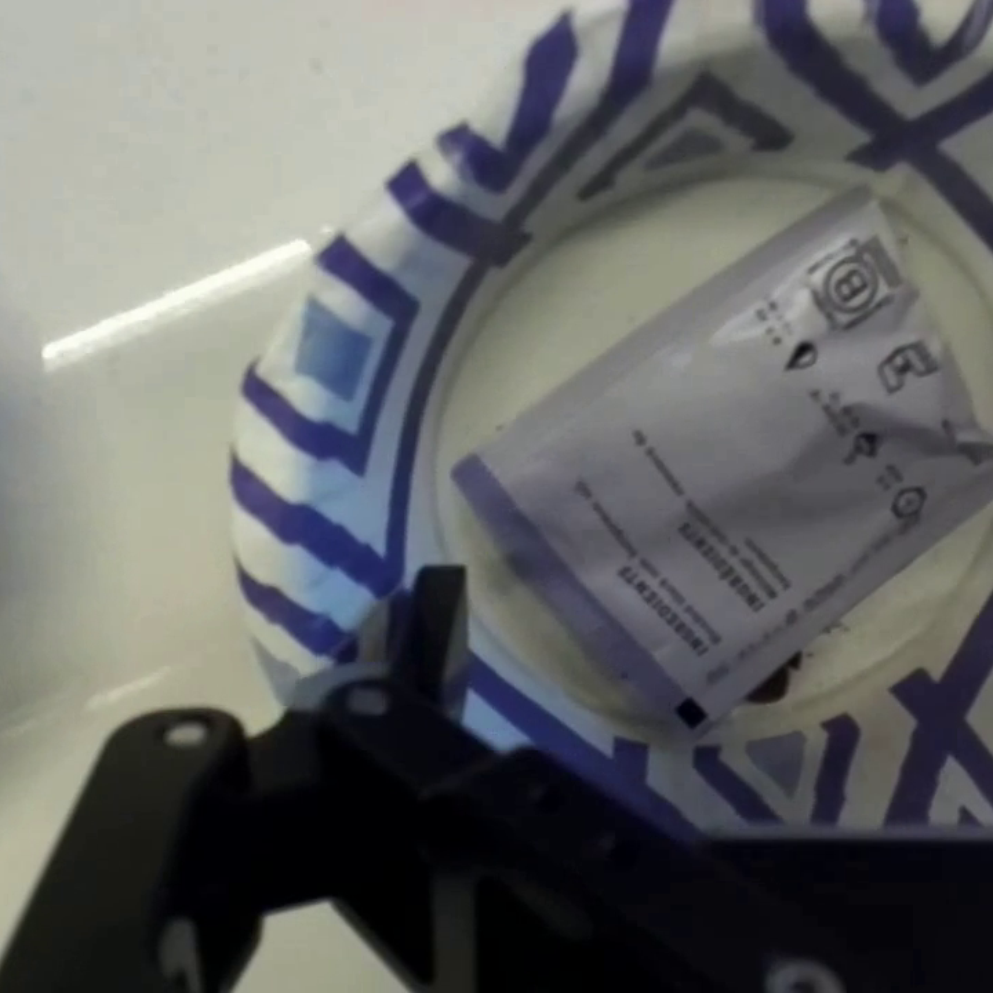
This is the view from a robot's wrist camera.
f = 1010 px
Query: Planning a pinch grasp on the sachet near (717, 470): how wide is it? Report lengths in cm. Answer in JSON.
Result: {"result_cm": 7.9}
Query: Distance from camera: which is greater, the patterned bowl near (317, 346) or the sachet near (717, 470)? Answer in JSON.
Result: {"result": "sachet"}
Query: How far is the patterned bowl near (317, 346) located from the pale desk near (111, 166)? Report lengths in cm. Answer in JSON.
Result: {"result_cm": 5.1}
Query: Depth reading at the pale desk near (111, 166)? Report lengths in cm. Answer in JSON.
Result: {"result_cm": 14.6}
